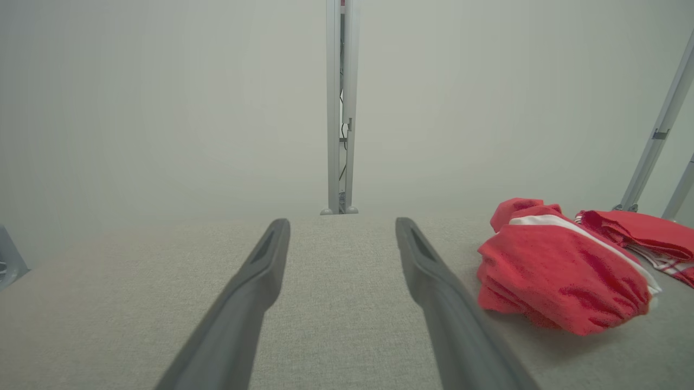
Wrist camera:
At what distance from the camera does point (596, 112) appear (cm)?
75
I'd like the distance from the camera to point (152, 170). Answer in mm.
689
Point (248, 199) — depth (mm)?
754
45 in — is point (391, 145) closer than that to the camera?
Yep.
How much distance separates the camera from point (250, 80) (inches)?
25
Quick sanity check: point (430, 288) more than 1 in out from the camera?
Yep.
